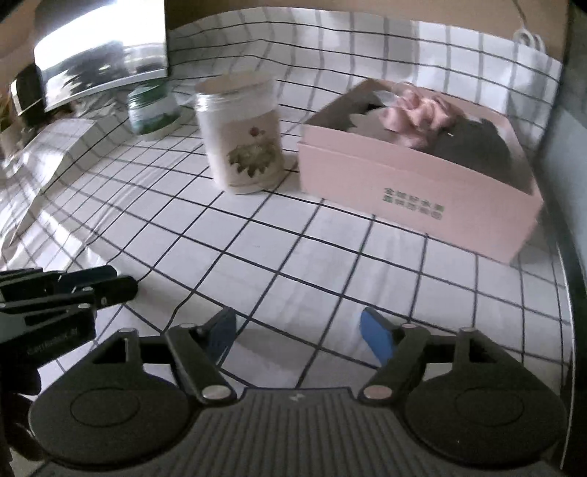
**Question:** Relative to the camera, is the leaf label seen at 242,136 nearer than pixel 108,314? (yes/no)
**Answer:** no

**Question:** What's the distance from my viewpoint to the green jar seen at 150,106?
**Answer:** 12 inches

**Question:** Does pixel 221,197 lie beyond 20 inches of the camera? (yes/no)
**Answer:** no

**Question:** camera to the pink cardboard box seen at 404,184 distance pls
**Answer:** 7 inches

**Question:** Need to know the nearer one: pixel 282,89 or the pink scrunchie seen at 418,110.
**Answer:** the pink scrunchie seen at 418,110

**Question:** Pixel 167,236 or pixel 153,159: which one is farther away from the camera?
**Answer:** pixel 153,159

